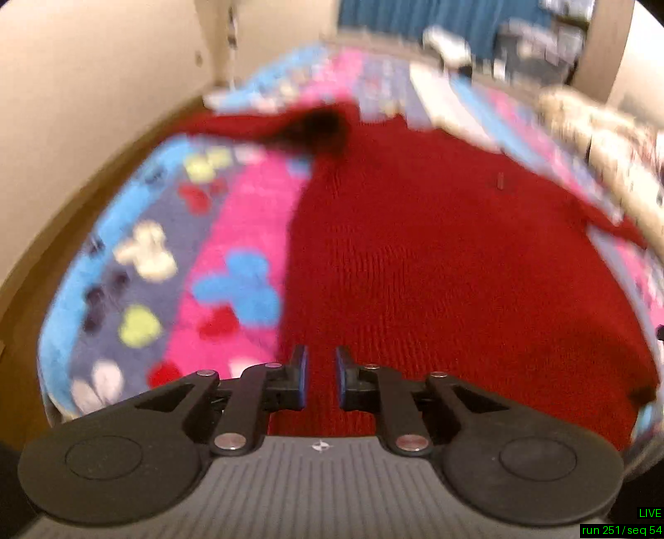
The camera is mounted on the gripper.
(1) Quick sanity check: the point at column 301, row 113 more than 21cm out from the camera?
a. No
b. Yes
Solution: b
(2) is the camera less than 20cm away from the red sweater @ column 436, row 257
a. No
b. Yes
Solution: a
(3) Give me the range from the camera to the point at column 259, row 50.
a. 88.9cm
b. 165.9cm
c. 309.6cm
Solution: b
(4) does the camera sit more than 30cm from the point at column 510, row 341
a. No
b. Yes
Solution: a
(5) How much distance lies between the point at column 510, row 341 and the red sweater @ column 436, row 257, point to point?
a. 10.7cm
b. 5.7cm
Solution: a
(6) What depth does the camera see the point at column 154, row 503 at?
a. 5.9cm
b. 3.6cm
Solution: b
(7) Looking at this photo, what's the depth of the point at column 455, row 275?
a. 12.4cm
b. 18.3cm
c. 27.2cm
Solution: c
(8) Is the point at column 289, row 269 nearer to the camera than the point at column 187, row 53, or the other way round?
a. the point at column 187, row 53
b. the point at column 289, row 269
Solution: b
